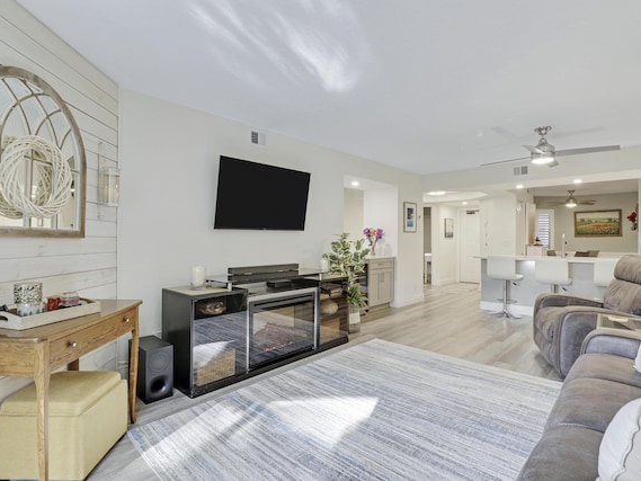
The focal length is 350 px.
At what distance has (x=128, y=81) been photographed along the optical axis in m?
2.82

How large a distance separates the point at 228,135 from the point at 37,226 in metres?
2.09

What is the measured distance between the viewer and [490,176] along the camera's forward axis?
608 centimetres

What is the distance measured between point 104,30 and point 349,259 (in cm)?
357

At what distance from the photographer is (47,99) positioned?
2.11 metres

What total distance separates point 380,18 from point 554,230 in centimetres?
1034

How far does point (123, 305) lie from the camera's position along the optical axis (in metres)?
2.24

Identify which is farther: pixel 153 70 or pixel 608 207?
pixel 608 207

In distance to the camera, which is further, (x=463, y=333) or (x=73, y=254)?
(x=463, y=333)

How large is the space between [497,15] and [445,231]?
8.17 meters

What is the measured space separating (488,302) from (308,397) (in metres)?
4.67

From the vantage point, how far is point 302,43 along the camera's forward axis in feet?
7.51

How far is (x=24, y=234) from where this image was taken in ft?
6.27

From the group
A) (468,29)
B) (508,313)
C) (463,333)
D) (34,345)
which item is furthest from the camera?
(508,313)

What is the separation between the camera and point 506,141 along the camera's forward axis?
15.0 ft

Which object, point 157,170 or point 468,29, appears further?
point 157,170

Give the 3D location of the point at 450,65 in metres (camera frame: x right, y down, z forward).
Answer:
(0.94, -1.26, 2.58)

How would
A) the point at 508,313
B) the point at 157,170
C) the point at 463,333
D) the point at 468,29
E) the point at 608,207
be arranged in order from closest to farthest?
the point at 468,29 → the point at 157,170 → the point at 463,333 → the point at 508,313 → the point at 608,207

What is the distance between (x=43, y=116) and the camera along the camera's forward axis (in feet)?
6.80

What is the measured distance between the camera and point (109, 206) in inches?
107

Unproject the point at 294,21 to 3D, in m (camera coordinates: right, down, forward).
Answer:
(-0.15, -1.28, 2.07)

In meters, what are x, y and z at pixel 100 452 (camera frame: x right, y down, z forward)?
(-1.19, 1.14, 1.89)

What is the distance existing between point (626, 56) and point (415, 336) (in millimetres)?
3327
